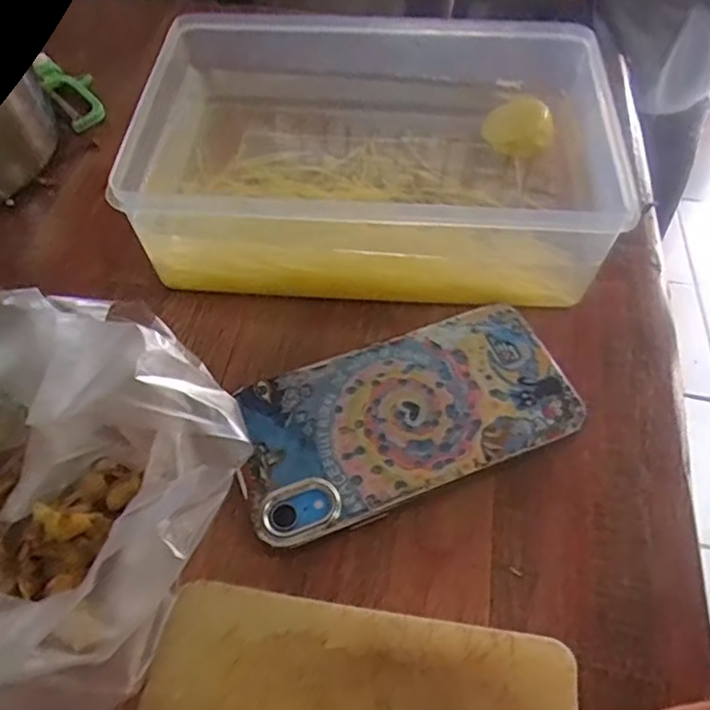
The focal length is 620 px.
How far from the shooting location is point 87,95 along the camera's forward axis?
1.318 ft

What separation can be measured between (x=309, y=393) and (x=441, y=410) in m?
0.059

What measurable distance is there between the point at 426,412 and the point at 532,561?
0.074 m

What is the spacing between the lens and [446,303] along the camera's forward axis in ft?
1.038

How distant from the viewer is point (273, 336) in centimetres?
31.6

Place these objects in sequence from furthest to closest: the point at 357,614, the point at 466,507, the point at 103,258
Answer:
1. the point at 103,258
2. the point at 466,507
3. the point at 357,614

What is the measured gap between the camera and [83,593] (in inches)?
7.19

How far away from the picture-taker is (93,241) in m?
0.345

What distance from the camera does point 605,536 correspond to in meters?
0.255

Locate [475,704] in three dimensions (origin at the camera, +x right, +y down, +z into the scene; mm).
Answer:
(42, 120, 215)

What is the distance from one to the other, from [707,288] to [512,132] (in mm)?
1178

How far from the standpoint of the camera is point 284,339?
1.035 feet

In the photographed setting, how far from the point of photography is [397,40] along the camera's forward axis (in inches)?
13.88

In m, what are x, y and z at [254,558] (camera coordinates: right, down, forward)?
(-0.040, 0.082, 0.251)

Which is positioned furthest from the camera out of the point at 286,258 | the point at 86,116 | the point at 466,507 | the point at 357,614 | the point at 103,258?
the point at 86,116

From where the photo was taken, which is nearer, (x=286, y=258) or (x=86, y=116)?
(x=286, y=258)

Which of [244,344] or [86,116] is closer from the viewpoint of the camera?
[244,344]

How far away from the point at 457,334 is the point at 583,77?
169mm

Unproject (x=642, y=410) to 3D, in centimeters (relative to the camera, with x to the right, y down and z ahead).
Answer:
(13.2, 2.5, 28.6)

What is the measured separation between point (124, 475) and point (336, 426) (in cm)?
9.0

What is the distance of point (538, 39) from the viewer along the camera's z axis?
34.6 centimetres

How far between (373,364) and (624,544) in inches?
5.10

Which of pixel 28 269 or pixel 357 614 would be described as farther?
pixel 28 269
